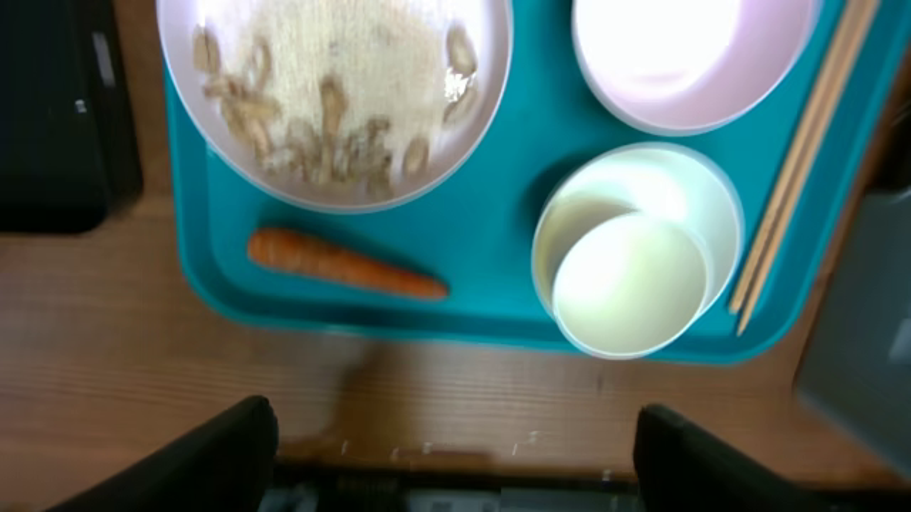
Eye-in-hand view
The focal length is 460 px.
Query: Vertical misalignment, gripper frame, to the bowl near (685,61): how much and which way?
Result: 5.7cm up.
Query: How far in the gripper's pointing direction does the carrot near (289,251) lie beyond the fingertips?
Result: 17.8cm.
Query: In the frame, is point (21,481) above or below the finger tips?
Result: Below.
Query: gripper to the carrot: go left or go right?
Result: Left.
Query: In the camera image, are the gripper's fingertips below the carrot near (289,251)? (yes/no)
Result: Yes.
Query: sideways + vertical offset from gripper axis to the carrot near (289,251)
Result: 9.9cm left, 4.5cm down.
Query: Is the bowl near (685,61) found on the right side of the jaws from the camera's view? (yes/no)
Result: Yes.
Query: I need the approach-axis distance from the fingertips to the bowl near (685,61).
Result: 21.8cm.
